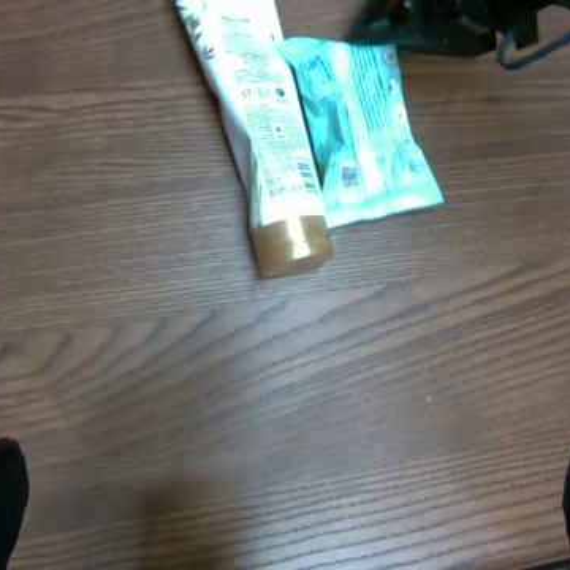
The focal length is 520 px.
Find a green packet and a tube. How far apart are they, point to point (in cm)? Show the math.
Green packet: at (377, 179), depth ≈ 34.4 cm
Tube: at (233, 26), depth ≈ 33.1 cm
Difference in the image plane ≈ 13.6 cm
Depth difference = 34.4 - 33.1 = 1.3 cm
Total distance = sqrt(difference in the image plane^2 + depth difference^2) = sqrt(13.6^2 + 1.3^2) = 13.7 cm
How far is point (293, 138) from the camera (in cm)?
32.0
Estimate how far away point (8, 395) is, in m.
0.325
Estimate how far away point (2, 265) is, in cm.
33.1
